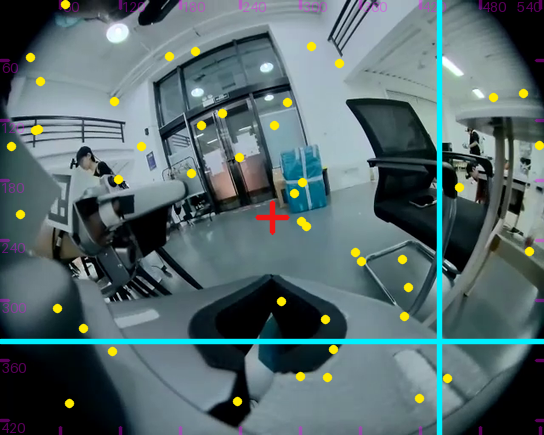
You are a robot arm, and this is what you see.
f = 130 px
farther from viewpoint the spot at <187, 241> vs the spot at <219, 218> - The spot at <219, 218>.
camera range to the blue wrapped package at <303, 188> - 1.70 m.
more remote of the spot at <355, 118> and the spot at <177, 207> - The spot at <177, 207>.
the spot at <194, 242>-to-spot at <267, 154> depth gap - 0.79 m.
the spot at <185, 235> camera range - 2.27 m.
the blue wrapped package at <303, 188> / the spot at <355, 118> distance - 2.12 m.
